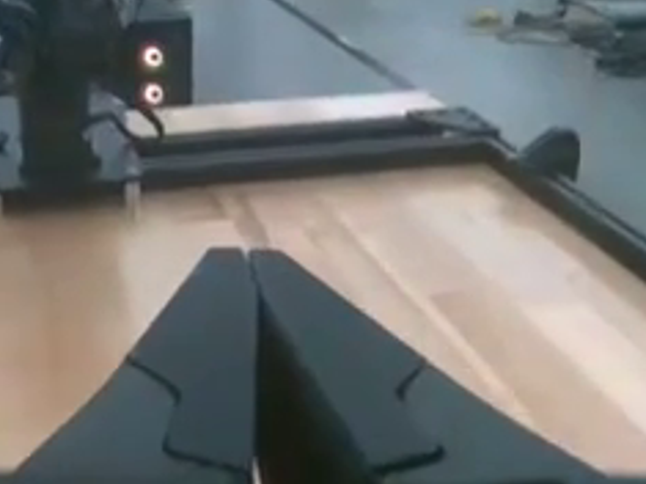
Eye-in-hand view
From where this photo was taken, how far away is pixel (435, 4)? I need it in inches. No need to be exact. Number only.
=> 192
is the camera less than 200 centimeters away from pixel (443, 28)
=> nope
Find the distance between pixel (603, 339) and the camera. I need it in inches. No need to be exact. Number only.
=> 22
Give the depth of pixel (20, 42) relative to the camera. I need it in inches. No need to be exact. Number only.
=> 24
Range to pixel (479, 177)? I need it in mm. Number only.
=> 769
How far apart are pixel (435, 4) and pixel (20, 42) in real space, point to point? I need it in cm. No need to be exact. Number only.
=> 448
